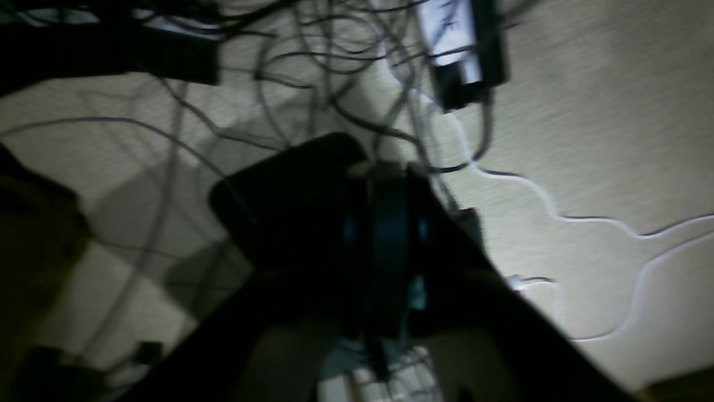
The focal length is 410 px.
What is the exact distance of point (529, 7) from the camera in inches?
16.41

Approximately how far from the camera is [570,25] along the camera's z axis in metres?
0.43

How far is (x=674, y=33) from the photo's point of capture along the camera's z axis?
0.43 meters

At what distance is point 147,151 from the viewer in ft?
1.57

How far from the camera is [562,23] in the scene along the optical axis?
0.42m

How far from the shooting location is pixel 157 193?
0.51 meters

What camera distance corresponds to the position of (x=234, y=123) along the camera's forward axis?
0.47 meters
